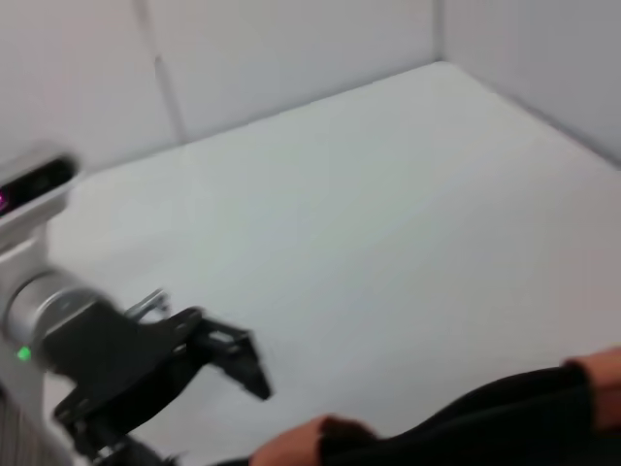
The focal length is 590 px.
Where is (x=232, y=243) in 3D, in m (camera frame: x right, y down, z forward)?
(-0.092, 0.009, 0.637)

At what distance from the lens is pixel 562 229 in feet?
1.863

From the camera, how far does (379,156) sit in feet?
2.370

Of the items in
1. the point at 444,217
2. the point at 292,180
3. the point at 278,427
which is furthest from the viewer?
the point at 292,180

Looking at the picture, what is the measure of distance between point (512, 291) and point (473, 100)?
1.189ft

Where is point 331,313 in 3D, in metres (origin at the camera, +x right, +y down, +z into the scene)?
(0.013, 0.071, 0.531)

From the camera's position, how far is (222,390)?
483mm

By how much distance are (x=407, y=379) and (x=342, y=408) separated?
56mm

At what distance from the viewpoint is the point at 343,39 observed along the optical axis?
0.840 metres

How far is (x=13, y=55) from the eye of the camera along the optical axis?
71.0 cm

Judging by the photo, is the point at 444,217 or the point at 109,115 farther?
the point at 109,115

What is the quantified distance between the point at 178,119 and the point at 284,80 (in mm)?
161

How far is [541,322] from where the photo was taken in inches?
19.07

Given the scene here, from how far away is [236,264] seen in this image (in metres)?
0.608

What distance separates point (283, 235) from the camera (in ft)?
2.075

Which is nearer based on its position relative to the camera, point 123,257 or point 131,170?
point 123,257

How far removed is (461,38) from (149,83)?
1.443ft

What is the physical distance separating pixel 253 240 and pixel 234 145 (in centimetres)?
21.9

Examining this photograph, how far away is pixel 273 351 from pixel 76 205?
386 mm

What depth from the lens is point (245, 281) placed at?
1.919 feet

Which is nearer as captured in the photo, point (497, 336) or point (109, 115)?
point (497, 336)

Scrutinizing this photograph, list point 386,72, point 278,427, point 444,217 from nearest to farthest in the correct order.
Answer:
point 278,427
point 444,217
point 386,72

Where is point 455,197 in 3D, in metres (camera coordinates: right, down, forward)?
(0.149, -0.040, 0.633)
